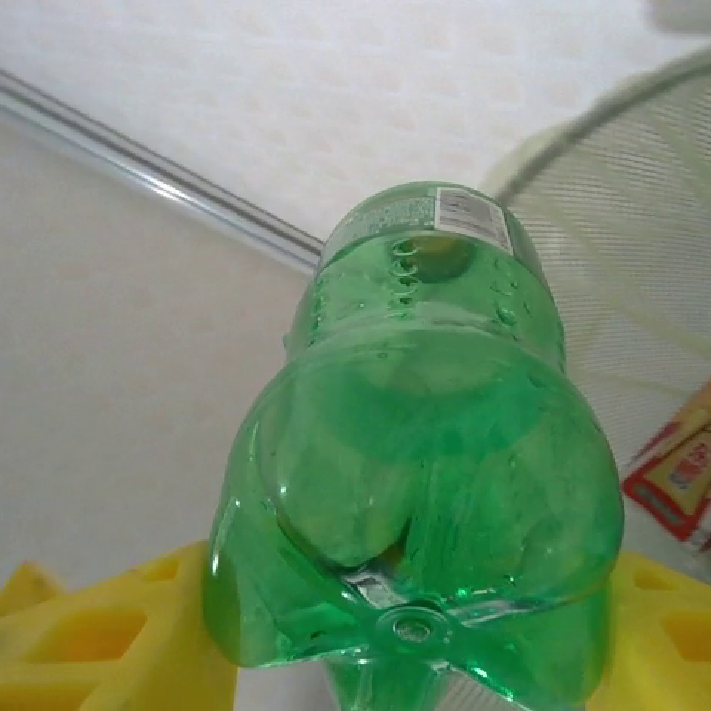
(1) how much left or right till im lined up with the red-and-orange-labelled bottle located at x=710, y=452
Solution: Right: 6.5 inches.
(2) Can you tell how far the red-and-orange-labelled bottle located at x=710, y=452 is from the camera?
Solution: 12.5 inches.
